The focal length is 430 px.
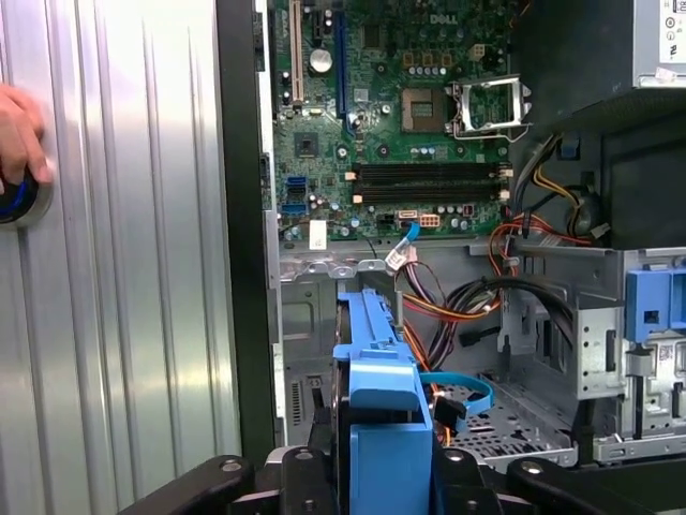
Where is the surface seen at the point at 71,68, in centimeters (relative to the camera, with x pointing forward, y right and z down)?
(37.5, -24.3, -17.5)

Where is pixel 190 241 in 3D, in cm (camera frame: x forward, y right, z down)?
(40.1, -14.5, -2.0)

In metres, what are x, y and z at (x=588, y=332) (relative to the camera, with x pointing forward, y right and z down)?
(0.278, 0.163, 0.045)

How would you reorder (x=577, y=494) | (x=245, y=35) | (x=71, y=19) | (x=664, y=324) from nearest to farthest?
1. (x=577, y=494)
2. (x=245, y=35)
3. (x=664, y=324)
4. (x=71, y=19)

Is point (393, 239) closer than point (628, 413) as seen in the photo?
No

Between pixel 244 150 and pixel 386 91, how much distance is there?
216mm

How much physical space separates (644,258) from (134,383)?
1.432ft

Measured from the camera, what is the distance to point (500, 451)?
29.3 centimetres

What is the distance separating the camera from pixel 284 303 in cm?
41.2

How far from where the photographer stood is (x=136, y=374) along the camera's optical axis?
404mm

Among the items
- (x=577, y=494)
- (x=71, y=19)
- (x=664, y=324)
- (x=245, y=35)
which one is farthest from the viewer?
(x=71, y=19)

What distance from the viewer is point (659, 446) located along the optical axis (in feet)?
0.928

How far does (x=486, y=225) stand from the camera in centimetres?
41.7

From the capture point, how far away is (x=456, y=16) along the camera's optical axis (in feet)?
1.299

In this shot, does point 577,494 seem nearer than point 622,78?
Yes

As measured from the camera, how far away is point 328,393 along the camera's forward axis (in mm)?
370

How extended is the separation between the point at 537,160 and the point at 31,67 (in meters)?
0.469

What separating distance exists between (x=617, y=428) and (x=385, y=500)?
26.2cm

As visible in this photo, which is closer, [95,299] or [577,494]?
[577,494]

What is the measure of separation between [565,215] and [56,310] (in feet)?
1.660

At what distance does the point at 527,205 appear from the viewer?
0.429 meters

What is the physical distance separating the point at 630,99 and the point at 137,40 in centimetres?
40.8

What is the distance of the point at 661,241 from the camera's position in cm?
36.9
